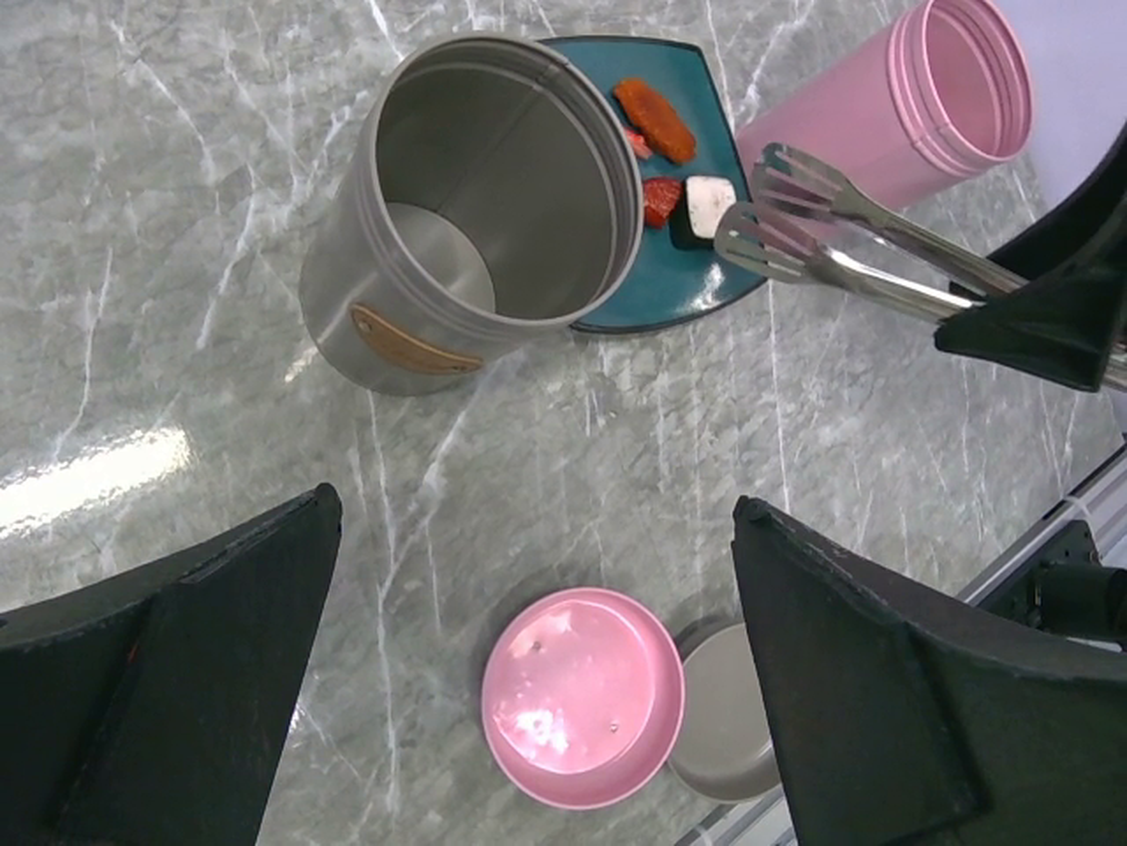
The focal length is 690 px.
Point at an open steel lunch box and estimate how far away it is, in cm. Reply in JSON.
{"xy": [467, 201], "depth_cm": 35.4}
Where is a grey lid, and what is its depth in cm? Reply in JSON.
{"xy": [722, 714], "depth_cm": 43.4}
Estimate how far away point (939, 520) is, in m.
0.565
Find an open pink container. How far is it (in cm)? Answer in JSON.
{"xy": [898, 106], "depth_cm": 39.5}
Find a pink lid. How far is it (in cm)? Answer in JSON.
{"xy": [581, 697], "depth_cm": 38.4}
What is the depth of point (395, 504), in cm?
36.0
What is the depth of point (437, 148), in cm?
30.9
